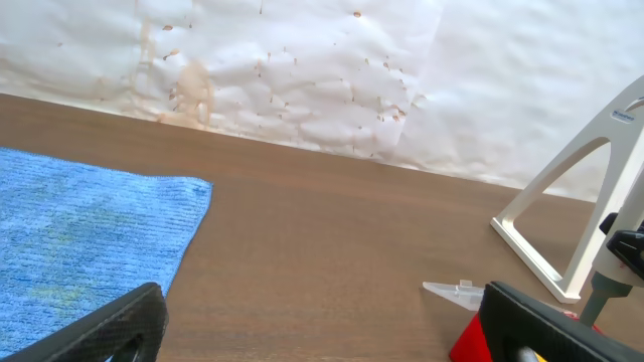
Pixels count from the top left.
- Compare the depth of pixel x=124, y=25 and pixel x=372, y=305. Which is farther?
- Pixel x=124, y=25
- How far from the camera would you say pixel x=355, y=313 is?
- 31.9cm
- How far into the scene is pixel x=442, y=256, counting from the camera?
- 43.4cm
